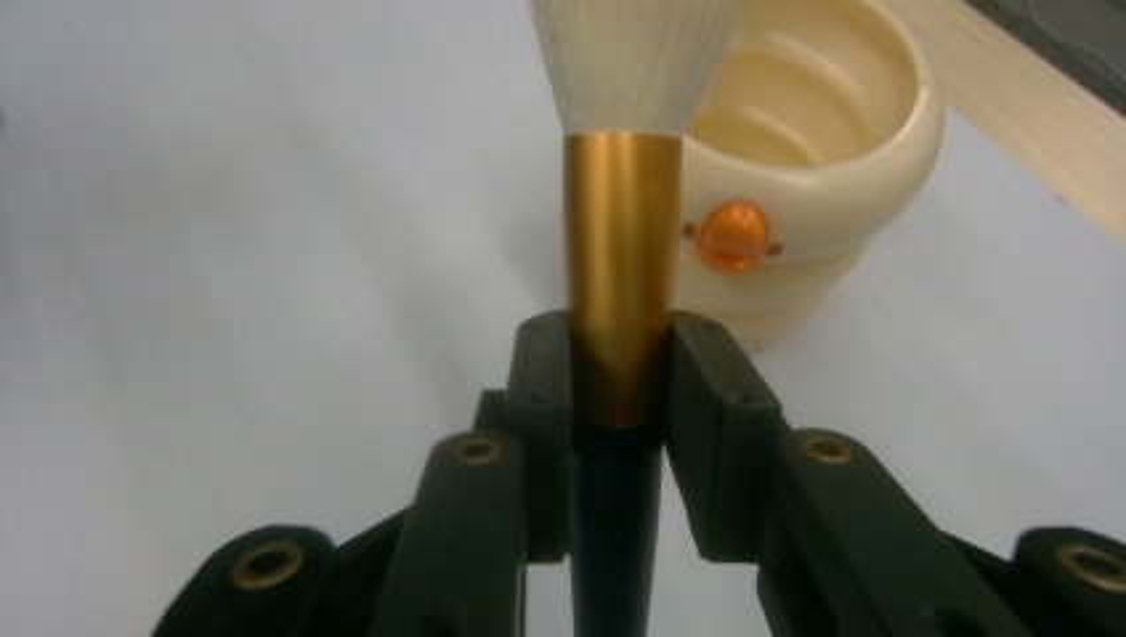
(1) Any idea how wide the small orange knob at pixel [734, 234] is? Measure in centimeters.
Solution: 1.8 centimeters
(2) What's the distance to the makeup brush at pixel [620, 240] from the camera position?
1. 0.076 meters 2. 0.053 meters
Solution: 1.
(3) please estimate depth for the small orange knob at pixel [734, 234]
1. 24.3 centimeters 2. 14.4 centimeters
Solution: 2.
